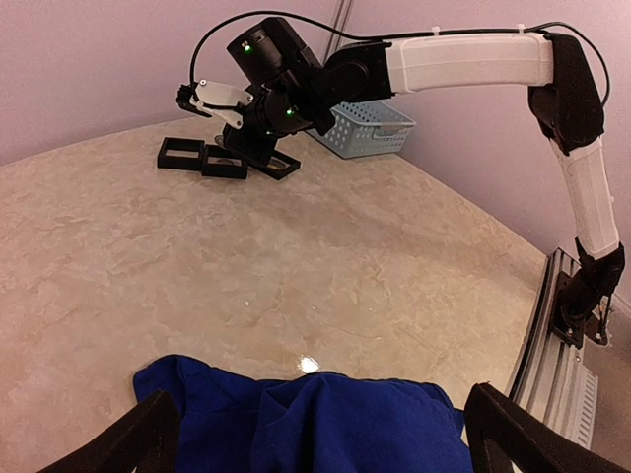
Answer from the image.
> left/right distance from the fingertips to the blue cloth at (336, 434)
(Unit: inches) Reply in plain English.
The left/right displacement of the blue cloth at (336, 434) relative to the tool tip is 0.5 inches right.
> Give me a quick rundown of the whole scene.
A white and black robot arm mounted on a metal rail reaches over a light tan tabletop. Dark blue fabric is bunched up in the foreground between two dark gripper fingers. Toward the back there are some small black open frames or trays and a grey-blue plastic basket.
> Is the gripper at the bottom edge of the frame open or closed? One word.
Open
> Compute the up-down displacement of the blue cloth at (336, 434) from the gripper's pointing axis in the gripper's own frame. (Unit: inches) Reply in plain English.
In the gripper's frame, the blue cloth at (336, 434) sits relative to its pointing line, up or down, at 3.4 inches down.
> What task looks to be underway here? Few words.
Handling fabric, possibly folding it
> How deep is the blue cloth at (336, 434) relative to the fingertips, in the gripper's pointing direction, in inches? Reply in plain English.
The blue cloth at (336, 434) lies ahead of the gripper tips, along the gripper axis, by 1.8 inches.
